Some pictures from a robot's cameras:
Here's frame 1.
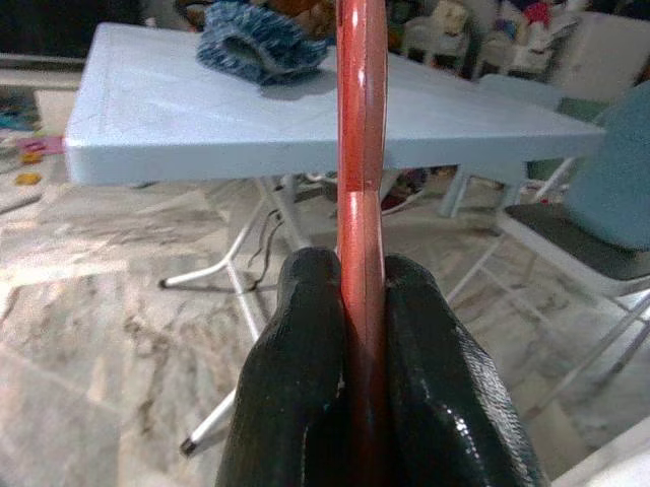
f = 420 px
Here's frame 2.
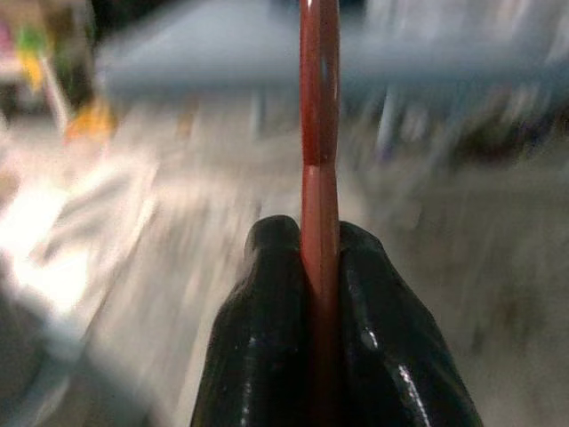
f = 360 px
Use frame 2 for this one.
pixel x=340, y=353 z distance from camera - 64mm
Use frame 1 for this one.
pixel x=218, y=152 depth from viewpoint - 440mm
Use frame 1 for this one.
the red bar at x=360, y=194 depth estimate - 84mm
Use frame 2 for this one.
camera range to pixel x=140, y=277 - 1042mm
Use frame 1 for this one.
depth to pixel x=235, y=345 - 1085mm
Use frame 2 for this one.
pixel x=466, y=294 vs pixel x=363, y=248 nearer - pixel x=363, y=248
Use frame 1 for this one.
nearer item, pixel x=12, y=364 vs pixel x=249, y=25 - pixel x=249, y=25
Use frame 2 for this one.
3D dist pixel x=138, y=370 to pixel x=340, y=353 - 941mm
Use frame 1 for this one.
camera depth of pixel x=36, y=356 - 970mm
